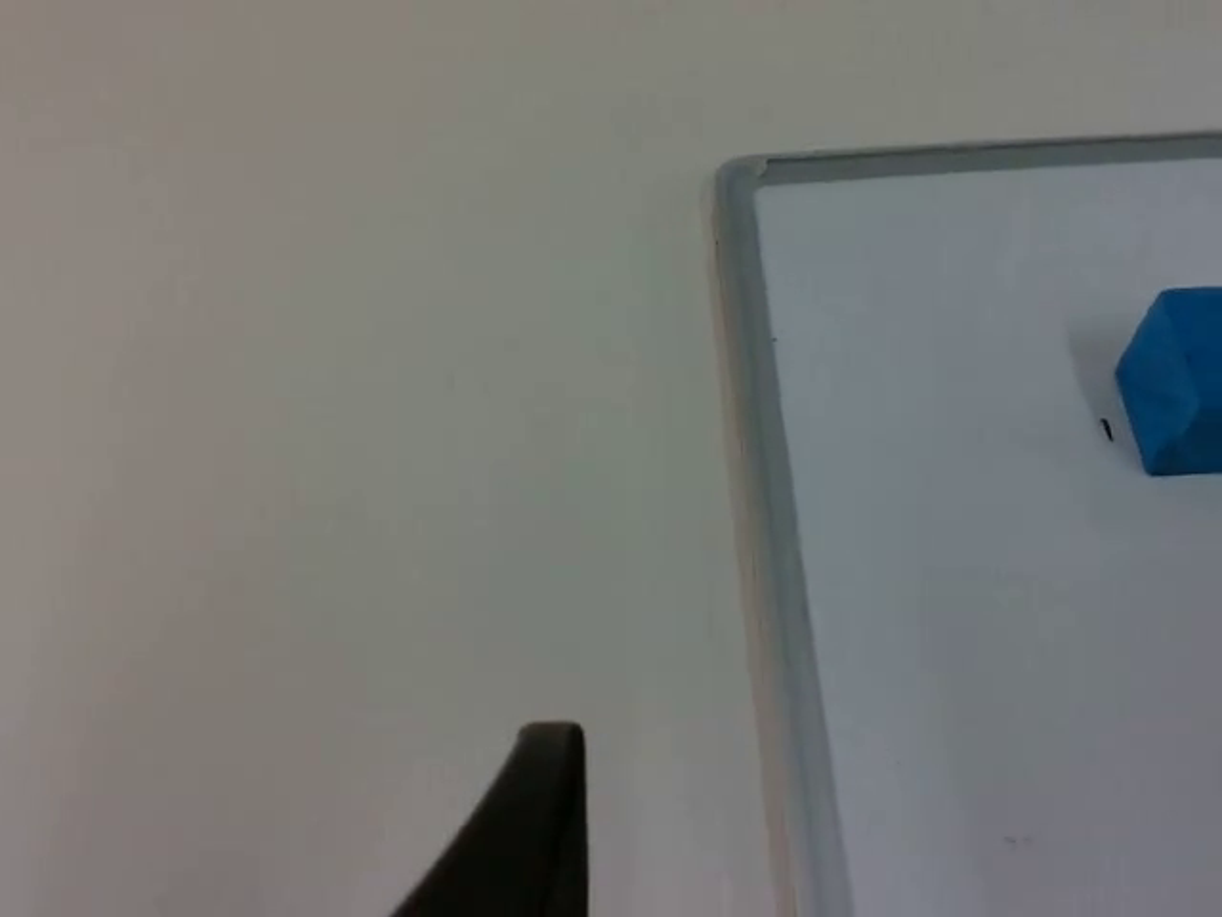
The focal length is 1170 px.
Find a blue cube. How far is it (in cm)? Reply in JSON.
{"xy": [1177, 379], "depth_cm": 40.5}
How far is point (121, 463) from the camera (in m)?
0.440
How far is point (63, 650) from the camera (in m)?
0.403
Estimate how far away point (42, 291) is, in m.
0.480
